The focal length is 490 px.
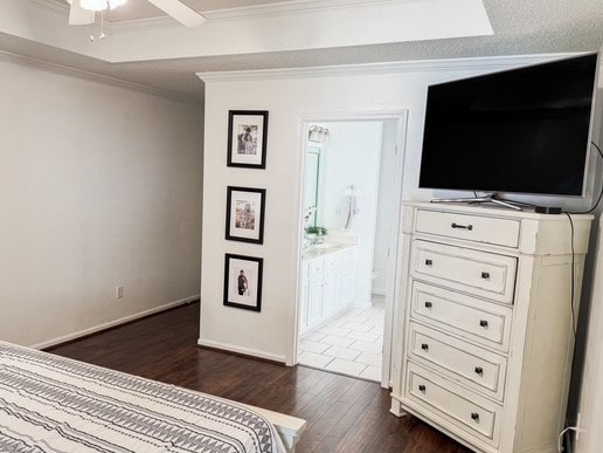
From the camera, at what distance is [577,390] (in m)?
2.86

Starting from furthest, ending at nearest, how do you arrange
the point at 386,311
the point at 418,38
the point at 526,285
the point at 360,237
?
the point at 360,237, the point at 386,311, the point at 418,38, the point at 526,285

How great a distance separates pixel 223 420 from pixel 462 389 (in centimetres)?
158

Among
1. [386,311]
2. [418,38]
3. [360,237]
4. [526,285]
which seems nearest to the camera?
[526,285]

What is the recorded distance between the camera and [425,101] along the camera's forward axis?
136 inches

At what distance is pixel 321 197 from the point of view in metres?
6.47

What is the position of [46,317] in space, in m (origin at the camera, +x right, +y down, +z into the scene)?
(-2.20, 0.78, 4.09)

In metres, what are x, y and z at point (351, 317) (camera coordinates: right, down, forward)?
(0.57, 1.06, 5.65)

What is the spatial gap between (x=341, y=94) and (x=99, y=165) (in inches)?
92.8

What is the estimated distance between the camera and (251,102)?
13.2 ft

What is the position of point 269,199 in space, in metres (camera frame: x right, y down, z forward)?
(-0.27, -0.22, 4.05)

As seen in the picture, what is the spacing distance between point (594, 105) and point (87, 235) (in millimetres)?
3987

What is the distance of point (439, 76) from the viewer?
3.42 m

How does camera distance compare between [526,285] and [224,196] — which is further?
[224,196]

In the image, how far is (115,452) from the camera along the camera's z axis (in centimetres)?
151

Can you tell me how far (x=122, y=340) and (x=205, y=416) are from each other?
297cm

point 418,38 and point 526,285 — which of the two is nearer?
point 526,285

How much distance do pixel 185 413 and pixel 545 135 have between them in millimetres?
2271

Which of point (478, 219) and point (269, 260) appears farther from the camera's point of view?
point (269, 260)

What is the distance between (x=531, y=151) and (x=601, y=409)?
1434 mm

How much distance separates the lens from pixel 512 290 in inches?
99.1

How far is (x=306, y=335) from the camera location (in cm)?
488

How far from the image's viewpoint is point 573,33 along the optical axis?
2.72 metres
